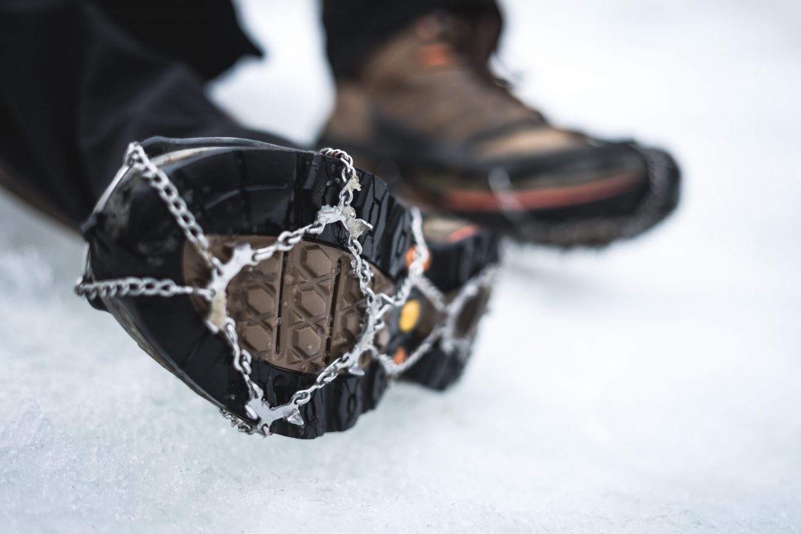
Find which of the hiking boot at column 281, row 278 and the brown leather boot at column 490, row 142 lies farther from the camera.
brown leather boot
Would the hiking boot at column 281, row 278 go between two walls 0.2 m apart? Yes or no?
Yes
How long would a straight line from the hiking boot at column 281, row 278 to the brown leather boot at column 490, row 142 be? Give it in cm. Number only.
37.1
